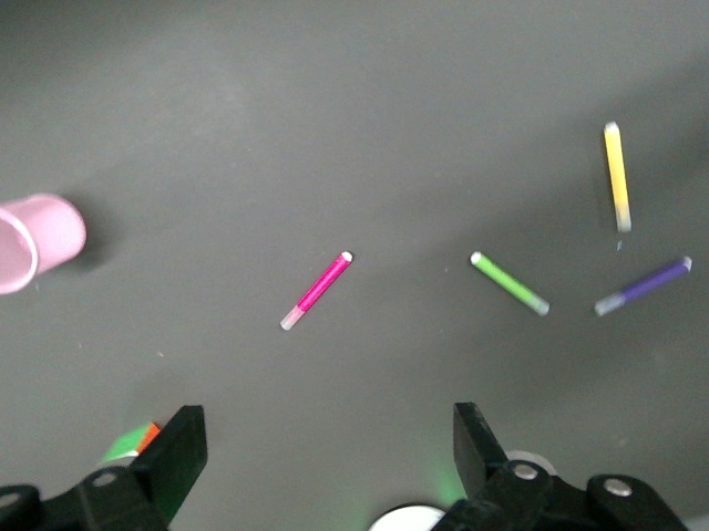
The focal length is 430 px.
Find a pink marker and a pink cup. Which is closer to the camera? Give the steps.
Pink marker: at (343, 260), depth ≈ 54.0 cm
Pink cup: at (42, 229), depth ≈ 45.4 cm
Depths: 45.4 < 54.0
Closer: pink cup
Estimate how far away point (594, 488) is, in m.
0.098
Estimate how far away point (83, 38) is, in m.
0.460
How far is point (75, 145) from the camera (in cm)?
49.4
